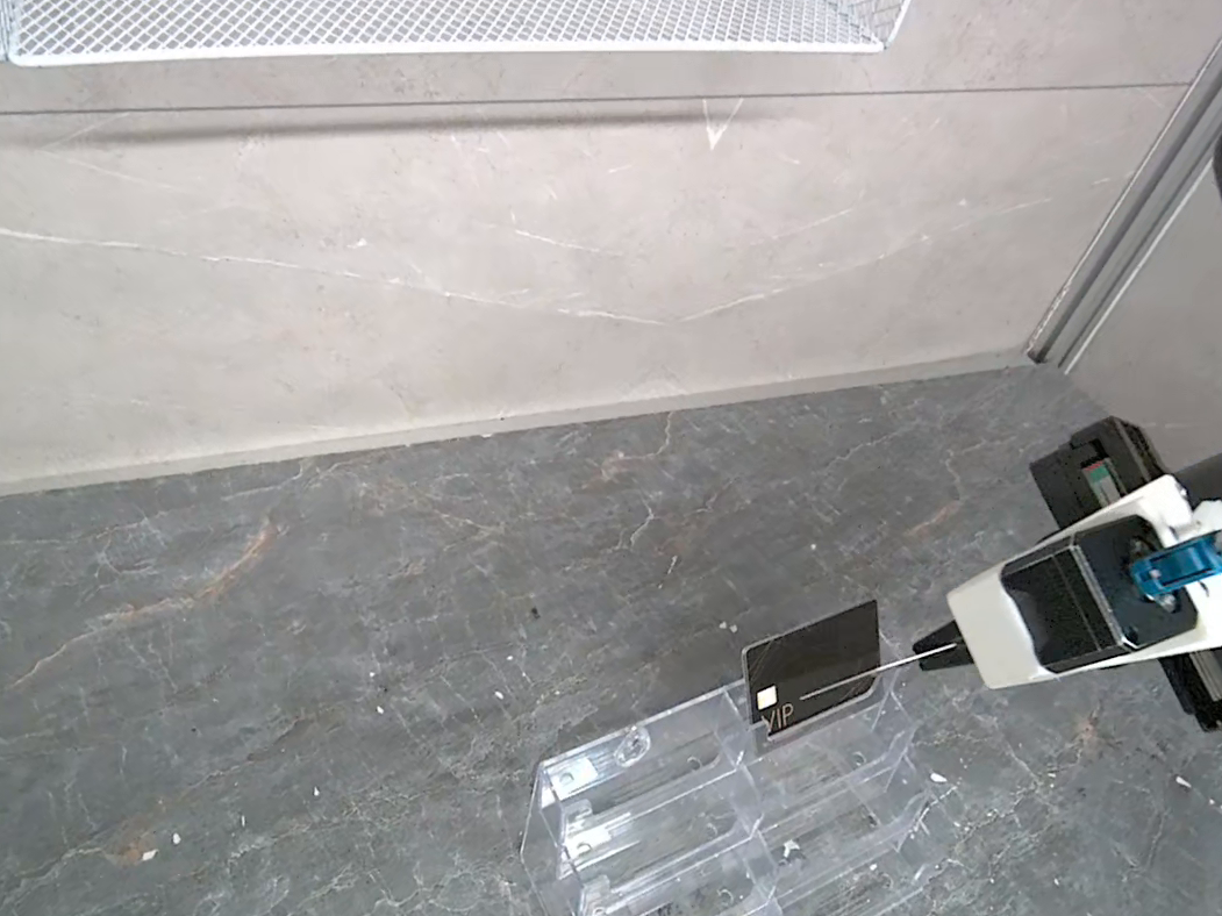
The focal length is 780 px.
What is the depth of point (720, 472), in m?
0.629
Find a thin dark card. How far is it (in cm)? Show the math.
Location: (806, 668)
Endpoints: (802, 627), (833, 708)
Size in the image = sqrt((833 - 802)^2 + (708 - 627)^2) = 87 px
True size: about 4.4 cm
Distance = focal length * true size / size in the image = 780 * 4.4 / 87 = 39.4 cm
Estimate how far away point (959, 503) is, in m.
0.633
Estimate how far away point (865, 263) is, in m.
0.671
